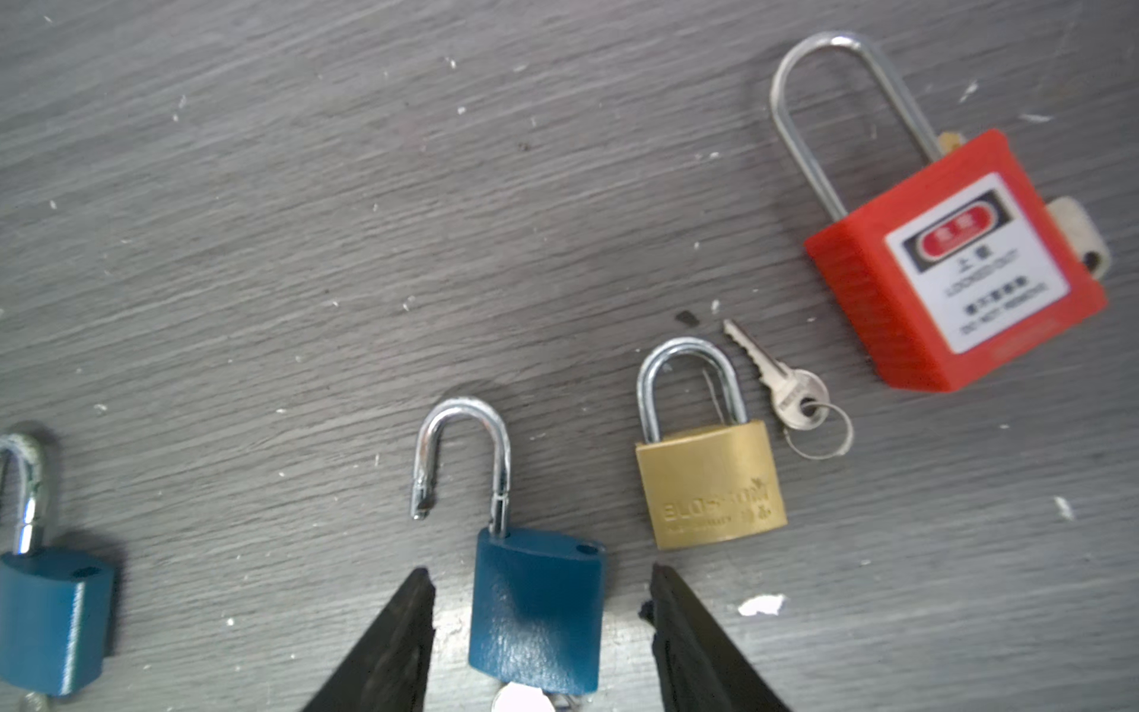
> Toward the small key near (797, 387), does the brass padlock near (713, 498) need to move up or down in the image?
Up.
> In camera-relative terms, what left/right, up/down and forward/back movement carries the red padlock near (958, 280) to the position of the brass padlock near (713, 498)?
Left by 0.050 m, down by 0.052 m, forward by 0.016 m.
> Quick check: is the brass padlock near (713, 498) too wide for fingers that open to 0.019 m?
Yes.
